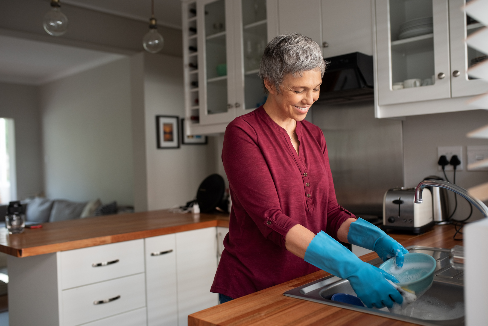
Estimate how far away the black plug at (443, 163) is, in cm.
211.9
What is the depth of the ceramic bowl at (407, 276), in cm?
105.5
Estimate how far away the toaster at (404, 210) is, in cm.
186.8
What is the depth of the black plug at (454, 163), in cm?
208.0
